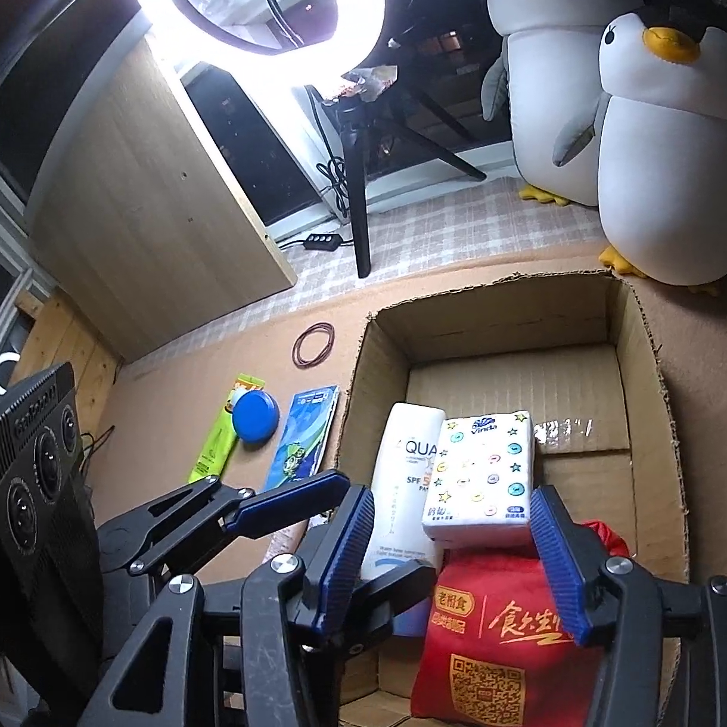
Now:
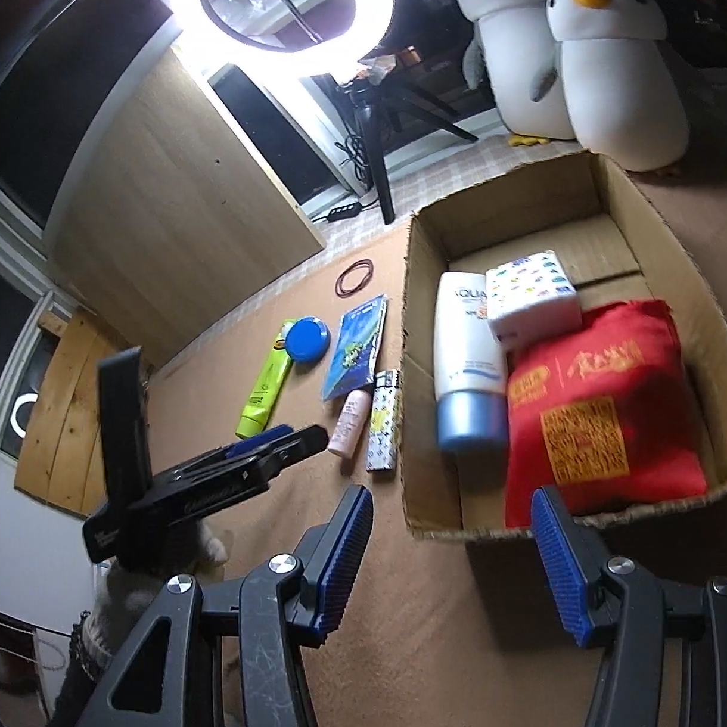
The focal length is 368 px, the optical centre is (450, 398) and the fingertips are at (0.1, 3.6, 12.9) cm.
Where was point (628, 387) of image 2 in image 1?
[543, 664]
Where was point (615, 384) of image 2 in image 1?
[532, 657]
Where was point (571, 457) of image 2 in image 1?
[470, 702]
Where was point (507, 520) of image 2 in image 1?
[412, 706]
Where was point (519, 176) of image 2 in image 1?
[511, 289]
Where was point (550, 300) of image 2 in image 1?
[494, 524]
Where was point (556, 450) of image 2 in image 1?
[458, 691]
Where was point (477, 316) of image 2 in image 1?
[419, 486]
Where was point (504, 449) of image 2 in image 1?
[419, 646]
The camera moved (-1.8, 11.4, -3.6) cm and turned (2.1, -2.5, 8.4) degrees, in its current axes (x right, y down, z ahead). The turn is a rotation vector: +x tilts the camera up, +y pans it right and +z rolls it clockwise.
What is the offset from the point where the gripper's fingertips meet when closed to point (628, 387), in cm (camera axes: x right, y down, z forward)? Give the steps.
In image 1: (543, 664)
Lens distortion: too large to triangulate
Depth by eye ~ 15.2 cm
Right of the camera ~ 8.0 cm
Down from the camera ~ -0.5 cm
From the fingertips = (right, down, depth) - fingertips = (8.0, -0.5, 15.2) - (0.1, 3.6, 12.9) = (7.9, -4.1, 2.3) cm
Between the fingers? no
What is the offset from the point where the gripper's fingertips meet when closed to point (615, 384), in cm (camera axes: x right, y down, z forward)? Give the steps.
In image 1: (532, 657)
Lens distortion: too large to triangulate
Depth by eye ~ 15.5 cm
Right of the camera ~ 7.5 cm
Down from the camera ~ -0.6 cm
From the fingertips = (right, down, depth) - fingertips = (7.5, -0.6, 15.5) - (0.1, 3.6, 12.9) = (7.4, -4.2, 2.6) cm
Between the fingers? no
